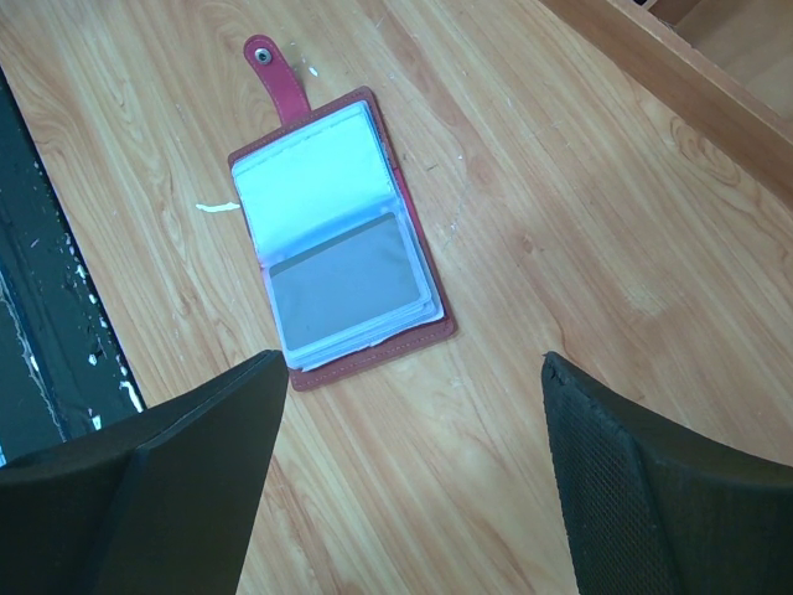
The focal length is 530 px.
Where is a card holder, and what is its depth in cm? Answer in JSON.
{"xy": [340, 241], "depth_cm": 30.6}
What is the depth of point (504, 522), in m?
0.277
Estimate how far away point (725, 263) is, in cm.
25.9
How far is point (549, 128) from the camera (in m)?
0.290
